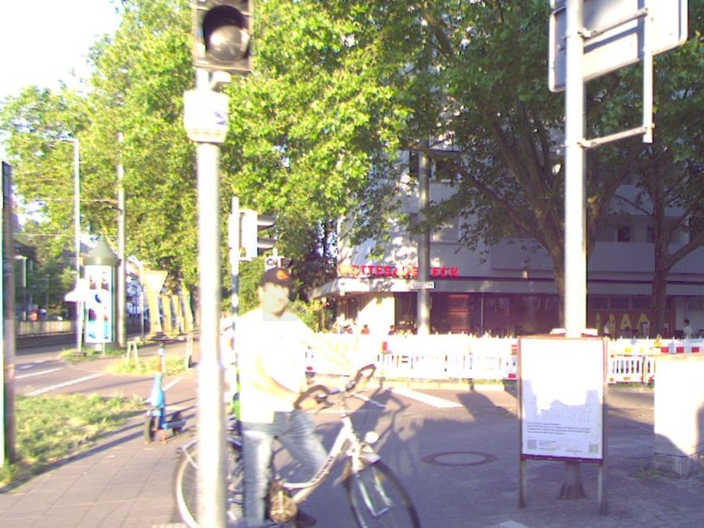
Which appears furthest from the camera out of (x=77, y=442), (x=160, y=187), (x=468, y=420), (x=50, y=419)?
(x=160, y=187)

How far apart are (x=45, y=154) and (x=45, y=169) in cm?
208

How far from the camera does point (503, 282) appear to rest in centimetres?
3576

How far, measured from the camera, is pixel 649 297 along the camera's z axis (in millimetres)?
38908

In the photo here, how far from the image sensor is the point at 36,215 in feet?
206

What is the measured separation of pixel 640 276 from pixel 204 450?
3686 centimetres

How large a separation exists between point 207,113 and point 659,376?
14.6 feet

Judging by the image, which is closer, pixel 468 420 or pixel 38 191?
pixel 468 420

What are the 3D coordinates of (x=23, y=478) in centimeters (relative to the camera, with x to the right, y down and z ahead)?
(-293, 190, 783)

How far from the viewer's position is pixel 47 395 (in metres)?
16.0

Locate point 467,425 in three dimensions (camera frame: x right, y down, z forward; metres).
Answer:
(1.46, 1.95, 9.99)

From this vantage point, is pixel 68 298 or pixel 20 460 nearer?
pixel 20 460

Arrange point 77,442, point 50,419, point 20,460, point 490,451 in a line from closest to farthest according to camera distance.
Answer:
point 490,451 → point 20,460 → point 77,442 → point 50,419

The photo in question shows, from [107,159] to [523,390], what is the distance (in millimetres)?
38634

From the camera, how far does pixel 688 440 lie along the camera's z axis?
6.50m

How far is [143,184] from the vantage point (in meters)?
43.8

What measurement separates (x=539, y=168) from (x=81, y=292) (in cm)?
1885

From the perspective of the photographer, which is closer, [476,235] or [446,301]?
[476,235]

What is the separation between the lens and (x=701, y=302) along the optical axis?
39.5 meters

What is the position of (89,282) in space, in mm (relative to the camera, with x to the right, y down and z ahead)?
(-11946, 913, 40268)

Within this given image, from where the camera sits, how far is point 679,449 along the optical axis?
257 inches

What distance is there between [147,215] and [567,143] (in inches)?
1556

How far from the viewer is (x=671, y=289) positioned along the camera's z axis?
3690 centimetres
